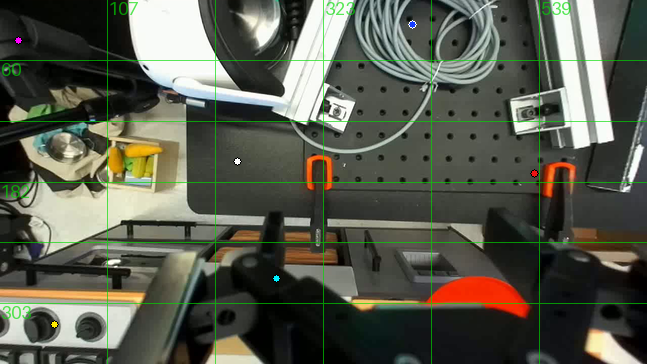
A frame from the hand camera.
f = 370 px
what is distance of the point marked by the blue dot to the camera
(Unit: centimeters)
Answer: 39.6
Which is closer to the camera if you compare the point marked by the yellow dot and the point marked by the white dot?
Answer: point marked by the white dot
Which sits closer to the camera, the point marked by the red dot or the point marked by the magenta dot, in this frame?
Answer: point marked by the magenta dot
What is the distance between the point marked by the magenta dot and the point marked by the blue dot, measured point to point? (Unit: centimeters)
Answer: 34.5
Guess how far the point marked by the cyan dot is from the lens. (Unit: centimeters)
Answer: 10.2
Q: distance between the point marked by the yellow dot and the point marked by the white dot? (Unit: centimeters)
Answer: 44.2
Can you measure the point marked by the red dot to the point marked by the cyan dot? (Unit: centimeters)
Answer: 39.3
